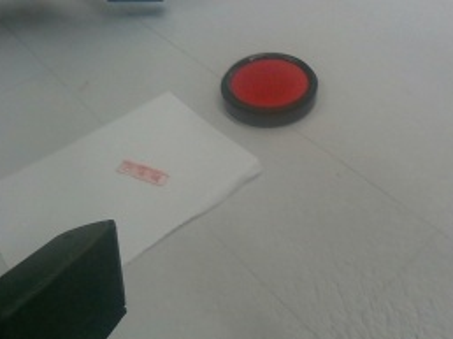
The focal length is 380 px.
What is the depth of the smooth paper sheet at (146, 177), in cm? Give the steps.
Physical size ≈ 14.9 cm
Opposite edges: (1, 254), (226, 136)
Size in pixels = √((226 - 1)² + (254 - 136)²) = 254 px
Depth = focal length × physical size / size in pixels = 380 × 14.9 / 254 = 22.3 cm
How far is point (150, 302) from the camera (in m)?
0.193
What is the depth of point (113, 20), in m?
0.346
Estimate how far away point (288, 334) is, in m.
0.183
